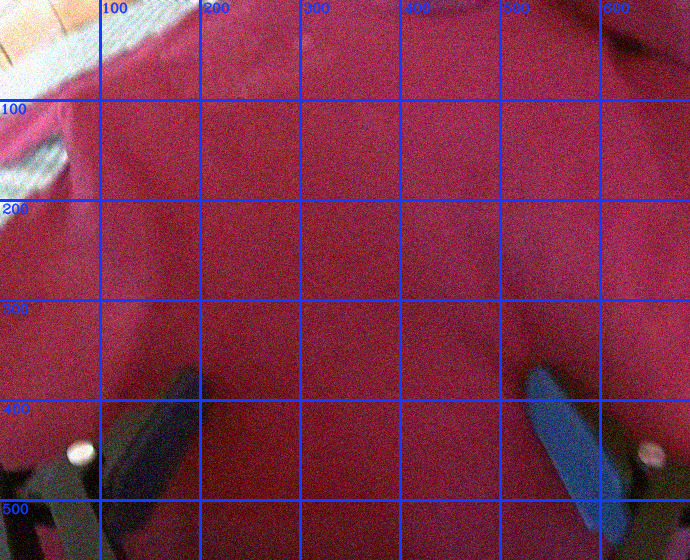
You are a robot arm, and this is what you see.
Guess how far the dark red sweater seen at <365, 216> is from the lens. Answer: Its depth is about 13 centimeters.
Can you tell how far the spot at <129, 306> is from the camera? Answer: Looks like 13 centimeters.
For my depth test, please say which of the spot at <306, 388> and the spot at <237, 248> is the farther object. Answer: That would be the spot at <237, 248>.
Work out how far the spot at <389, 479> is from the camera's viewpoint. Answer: 10 centimeters.
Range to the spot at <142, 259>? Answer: The depth is 14 centimeters.
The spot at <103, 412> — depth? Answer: 12 centimeters or so.
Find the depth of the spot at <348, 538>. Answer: 9 centimeters or so.
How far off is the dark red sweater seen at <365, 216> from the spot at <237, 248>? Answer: The distance is about 5 centimeters.
